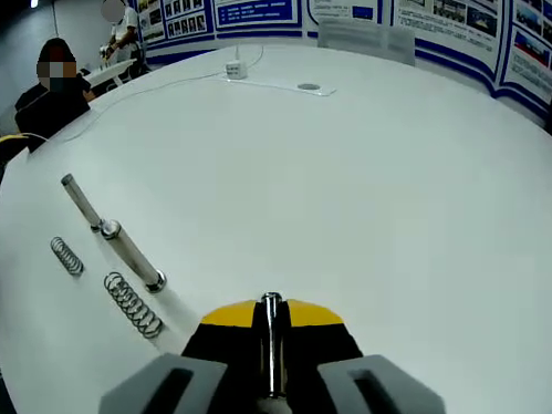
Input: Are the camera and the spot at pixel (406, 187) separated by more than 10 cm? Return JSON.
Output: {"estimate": true}
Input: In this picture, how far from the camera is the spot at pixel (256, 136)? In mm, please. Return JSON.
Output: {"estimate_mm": 255}
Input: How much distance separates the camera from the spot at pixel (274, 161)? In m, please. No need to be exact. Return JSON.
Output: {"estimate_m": 0.22}
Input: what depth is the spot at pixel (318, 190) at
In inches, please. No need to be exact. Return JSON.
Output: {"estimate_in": 7}
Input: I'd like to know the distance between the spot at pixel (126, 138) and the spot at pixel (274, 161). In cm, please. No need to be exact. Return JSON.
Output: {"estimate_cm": 24}
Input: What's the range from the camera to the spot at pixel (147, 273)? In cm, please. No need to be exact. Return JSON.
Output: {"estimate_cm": 12}
